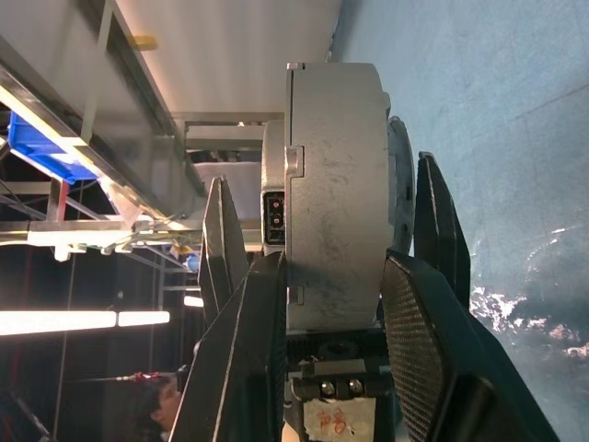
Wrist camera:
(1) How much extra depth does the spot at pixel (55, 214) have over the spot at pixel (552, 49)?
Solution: approx. 750 millimeters
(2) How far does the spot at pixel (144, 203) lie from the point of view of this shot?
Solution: approx. 846 millimeters
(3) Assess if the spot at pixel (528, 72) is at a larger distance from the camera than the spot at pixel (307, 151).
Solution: yes
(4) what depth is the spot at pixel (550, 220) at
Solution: approx. 167 millimeters
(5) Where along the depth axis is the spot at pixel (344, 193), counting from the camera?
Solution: approx. 90 millimeters
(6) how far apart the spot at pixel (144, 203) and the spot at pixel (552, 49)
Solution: approx. 823 millimeters
